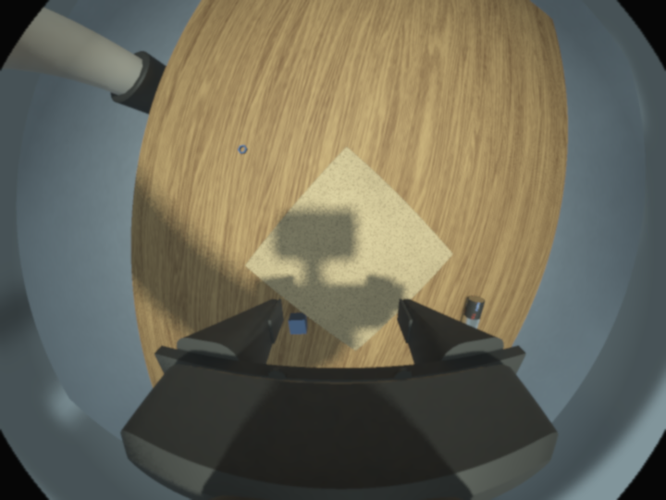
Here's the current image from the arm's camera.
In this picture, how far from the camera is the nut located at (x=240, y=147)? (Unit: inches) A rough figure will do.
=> 9in
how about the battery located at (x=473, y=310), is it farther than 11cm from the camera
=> yes
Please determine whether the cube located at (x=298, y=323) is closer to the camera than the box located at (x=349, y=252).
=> no
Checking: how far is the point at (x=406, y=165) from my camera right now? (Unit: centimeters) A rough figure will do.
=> 25cm
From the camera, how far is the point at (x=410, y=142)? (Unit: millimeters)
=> 241mm
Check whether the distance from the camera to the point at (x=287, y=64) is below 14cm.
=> no
